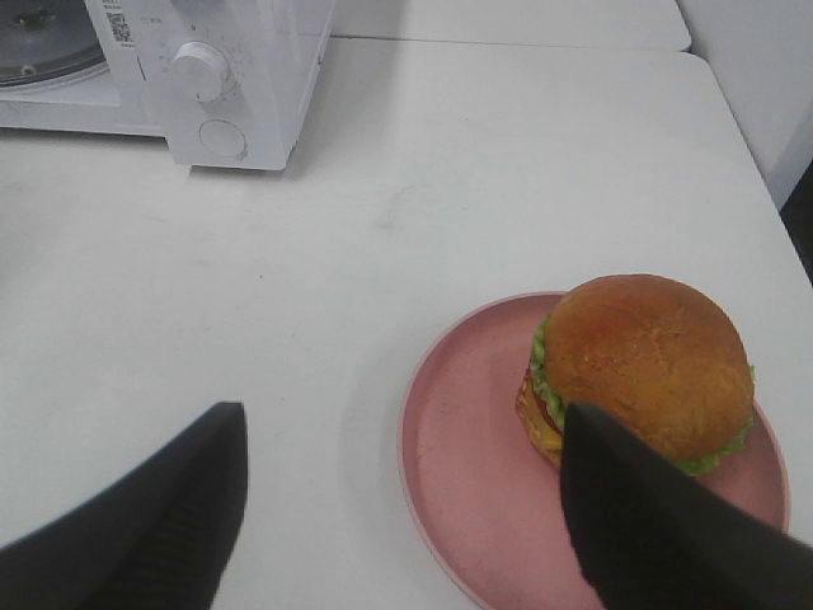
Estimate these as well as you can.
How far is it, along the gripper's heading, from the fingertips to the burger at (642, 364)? Roughly 152 millimeters.
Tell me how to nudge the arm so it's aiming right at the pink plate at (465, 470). Right 36 millimeters and down 153 millimeters.
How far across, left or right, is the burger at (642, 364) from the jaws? Right 109 millimeters.
